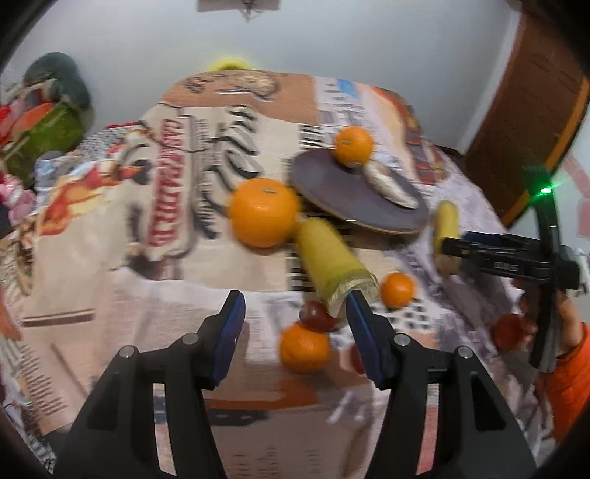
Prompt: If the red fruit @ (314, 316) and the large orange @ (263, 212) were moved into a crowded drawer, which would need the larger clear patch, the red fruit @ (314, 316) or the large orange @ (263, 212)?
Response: the large orange

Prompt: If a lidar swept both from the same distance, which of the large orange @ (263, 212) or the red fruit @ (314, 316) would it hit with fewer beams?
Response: the red fruit

